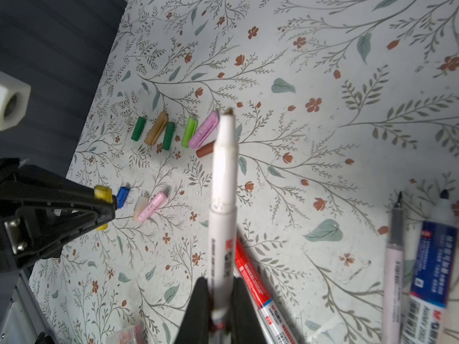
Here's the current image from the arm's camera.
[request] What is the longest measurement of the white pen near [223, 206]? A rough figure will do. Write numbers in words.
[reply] seven centimetres
